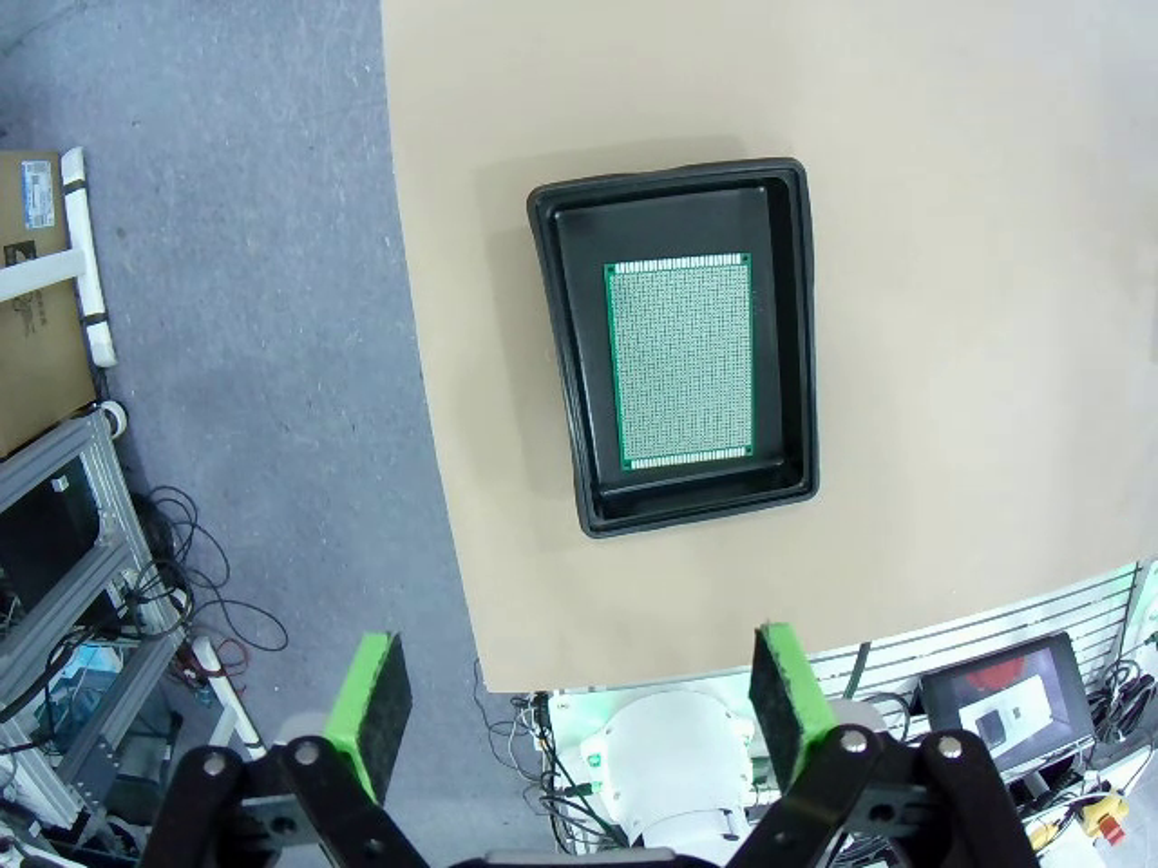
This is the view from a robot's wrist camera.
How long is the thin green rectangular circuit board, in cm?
Approximately 11.7 cm
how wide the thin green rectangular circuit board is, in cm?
Approximately 7.8 cm
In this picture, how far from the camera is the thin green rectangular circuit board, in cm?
Approximately 35.6 cm
